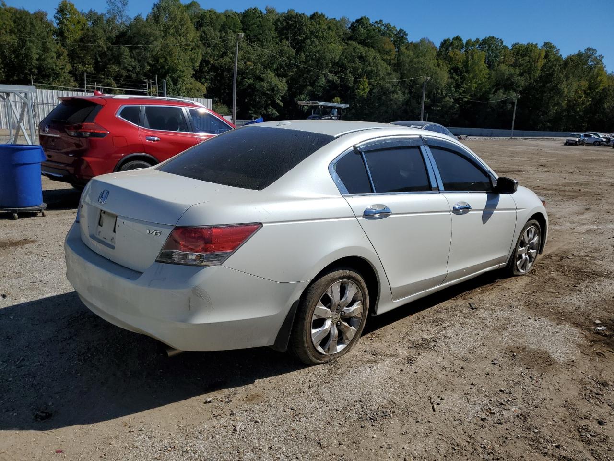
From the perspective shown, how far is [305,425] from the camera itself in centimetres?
296

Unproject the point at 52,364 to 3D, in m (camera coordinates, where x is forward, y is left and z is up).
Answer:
(3.49, 1.70, -0.89)

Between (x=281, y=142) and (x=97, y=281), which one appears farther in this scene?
(x=281, y=142)

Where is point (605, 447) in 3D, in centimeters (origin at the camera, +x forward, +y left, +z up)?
(287, -164, -119)

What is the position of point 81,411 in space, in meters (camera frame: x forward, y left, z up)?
(3.02, 1.30, -1.05)

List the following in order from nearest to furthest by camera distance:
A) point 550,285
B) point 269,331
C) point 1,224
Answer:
point 269,331
point 550,285
point 1,224

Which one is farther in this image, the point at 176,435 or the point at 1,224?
the point at 1,224

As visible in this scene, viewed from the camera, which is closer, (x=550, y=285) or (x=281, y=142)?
(x=281, y=142)

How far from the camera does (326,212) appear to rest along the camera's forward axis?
3.38m

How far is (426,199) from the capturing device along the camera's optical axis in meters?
4.15

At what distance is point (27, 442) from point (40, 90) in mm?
33084

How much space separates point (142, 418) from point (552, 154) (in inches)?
1402

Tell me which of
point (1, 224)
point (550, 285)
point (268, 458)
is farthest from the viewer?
point (1, 224)

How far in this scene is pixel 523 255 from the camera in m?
5.68

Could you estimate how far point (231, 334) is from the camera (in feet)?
10.0

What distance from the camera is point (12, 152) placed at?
23.5 feet

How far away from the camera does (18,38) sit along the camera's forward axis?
7031cm

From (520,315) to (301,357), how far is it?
91.4 inches

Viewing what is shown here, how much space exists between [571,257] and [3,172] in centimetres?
783

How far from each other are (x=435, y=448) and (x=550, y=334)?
6.63 feet

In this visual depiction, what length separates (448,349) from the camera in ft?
13.1

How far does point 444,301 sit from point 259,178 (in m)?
2.50

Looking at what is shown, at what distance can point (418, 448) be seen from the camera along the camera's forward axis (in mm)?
2801
